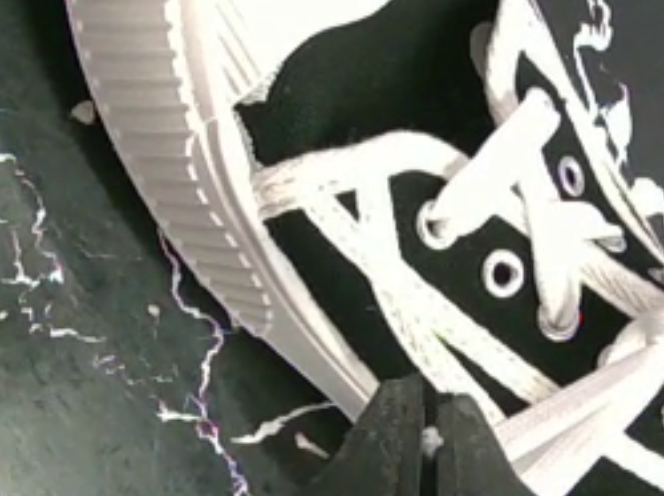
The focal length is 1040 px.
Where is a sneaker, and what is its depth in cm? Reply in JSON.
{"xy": [354, 131], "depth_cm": 18.1}
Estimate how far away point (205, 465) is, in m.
0.213
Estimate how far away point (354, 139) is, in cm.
18.0
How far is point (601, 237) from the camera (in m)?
0.207
